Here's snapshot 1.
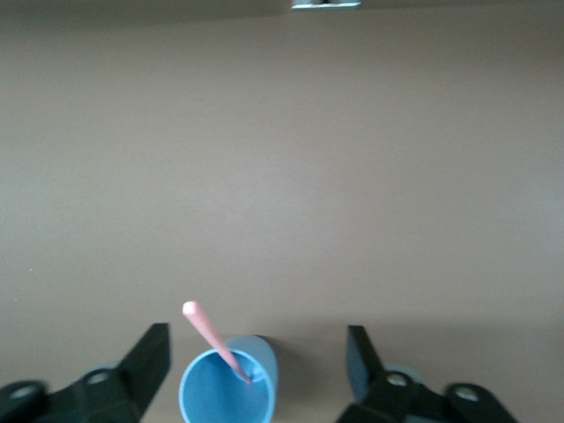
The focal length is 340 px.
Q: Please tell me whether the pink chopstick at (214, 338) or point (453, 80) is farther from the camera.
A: point (453, 80)
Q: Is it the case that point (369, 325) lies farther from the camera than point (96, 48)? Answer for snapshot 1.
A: no
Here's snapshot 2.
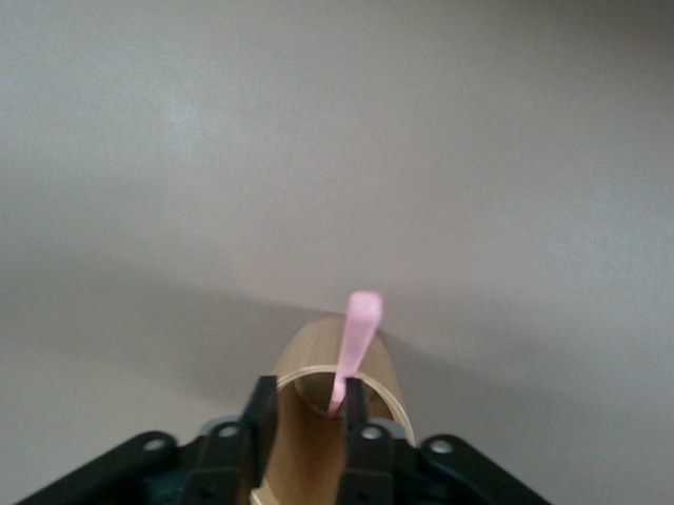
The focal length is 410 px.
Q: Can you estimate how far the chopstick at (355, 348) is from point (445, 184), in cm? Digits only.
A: 13.7
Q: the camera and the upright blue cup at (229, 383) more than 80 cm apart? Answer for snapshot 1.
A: no
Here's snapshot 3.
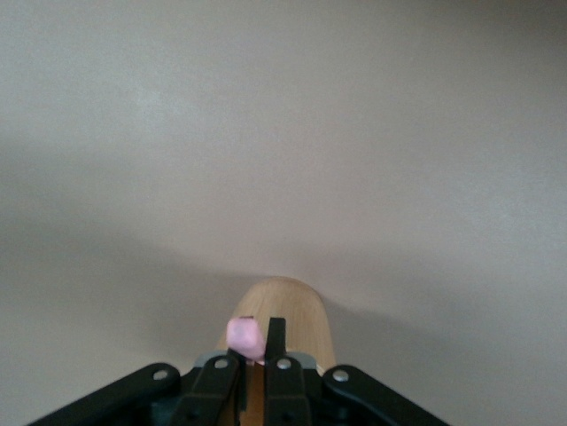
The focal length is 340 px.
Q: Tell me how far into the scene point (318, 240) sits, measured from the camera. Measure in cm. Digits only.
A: 29.1
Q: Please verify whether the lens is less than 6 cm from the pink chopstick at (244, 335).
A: no
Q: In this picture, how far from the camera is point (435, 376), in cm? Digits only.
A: 30.1
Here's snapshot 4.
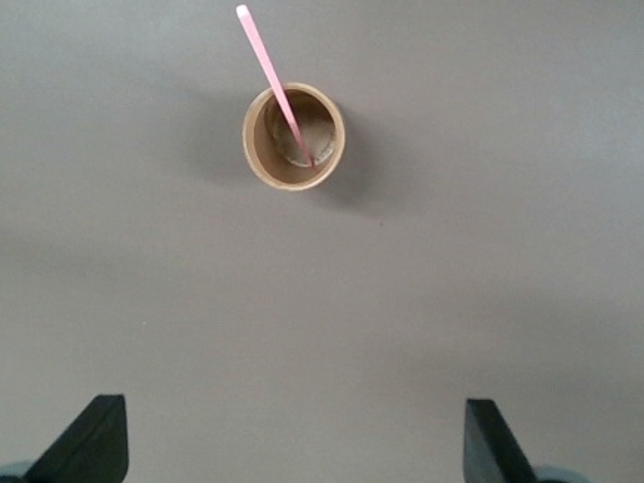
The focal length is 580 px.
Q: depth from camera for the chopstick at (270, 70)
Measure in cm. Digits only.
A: 40.9
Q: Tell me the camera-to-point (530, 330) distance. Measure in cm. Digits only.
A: 59.8
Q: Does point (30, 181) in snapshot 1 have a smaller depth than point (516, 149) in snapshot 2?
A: no
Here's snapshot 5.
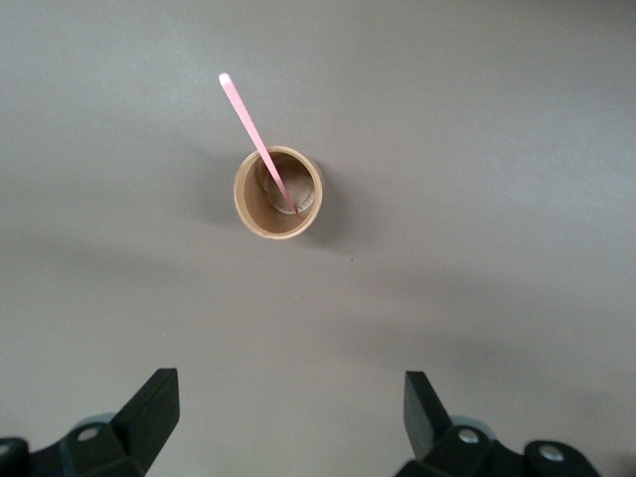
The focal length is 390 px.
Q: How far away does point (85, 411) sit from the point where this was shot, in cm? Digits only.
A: 54.3
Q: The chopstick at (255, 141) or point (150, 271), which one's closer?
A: chopstick at (255, 141)
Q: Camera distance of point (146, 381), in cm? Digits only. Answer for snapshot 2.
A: 32.2
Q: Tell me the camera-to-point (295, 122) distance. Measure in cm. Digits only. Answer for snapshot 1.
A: 40.4
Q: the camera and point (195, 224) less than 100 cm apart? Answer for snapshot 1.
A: yes
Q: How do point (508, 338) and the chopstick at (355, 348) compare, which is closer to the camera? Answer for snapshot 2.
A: chopstick at (355, 348)
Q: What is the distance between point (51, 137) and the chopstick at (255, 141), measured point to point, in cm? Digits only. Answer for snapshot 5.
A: 31.3
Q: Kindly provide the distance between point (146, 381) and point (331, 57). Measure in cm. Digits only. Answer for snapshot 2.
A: 28.4
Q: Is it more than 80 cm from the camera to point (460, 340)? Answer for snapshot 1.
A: no
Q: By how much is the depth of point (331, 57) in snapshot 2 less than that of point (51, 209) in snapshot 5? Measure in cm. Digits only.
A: 19.8
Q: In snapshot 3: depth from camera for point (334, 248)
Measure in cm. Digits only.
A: 29.2
